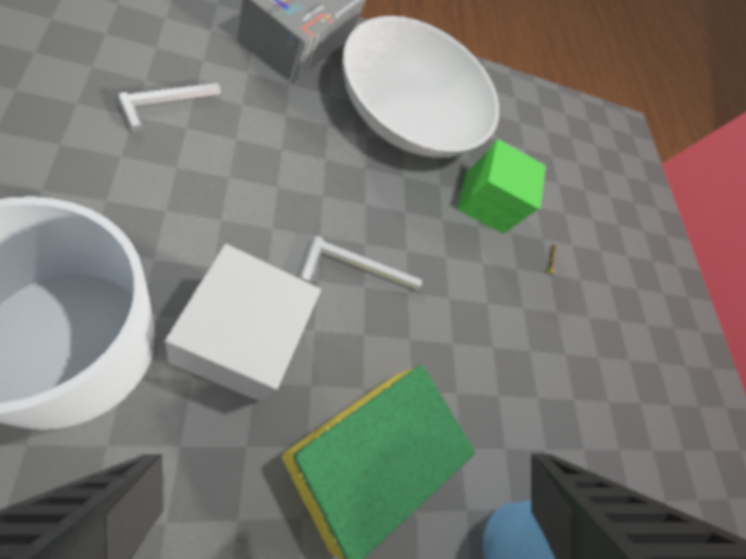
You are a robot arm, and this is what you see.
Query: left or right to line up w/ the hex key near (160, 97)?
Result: left
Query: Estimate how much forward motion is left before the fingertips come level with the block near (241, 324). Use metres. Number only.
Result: 0.098
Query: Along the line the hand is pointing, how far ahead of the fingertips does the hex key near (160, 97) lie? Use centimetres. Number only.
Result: 19.3
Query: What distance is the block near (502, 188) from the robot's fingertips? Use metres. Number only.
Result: 0.261
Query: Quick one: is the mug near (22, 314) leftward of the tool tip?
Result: Yes.
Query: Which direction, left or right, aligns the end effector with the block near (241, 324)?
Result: left
